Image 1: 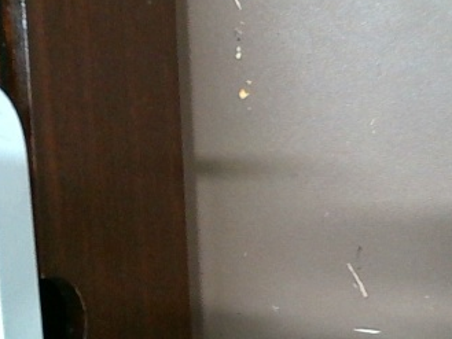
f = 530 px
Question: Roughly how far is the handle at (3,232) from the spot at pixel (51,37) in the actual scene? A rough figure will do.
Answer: approximately 8cm

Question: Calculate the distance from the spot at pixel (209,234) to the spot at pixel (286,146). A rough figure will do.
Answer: approximately 6cm

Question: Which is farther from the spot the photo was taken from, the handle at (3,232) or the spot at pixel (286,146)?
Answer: the spot at pixel (286,146)

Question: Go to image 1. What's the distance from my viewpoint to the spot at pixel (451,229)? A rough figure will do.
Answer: approximately 23cm

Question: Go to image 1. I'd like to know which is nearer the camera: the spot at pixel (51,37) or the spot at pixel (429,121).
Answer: the spot at pixel (51,37)

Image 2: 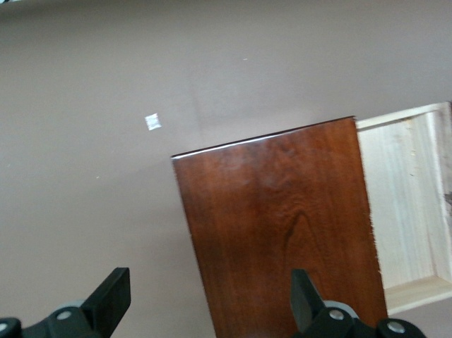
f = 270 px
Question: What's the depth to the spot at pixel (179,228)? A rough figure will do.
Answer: approximately 59cm

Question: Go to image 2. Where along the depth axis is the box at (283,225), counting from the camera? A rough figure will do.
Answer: approximately 38cm

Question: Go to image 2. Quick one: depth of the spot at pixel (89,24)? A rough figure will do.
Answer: approximately 54cm

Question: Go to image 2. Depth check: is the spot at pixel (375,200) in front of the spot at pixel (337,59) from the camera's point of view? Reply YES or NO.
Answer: YES

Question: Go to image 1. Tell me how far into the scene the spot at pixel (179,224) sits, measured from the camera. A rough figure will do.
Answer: approximately 26cm

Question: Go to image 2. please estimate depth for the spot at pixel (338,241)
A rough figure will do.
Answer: approximately 39cm

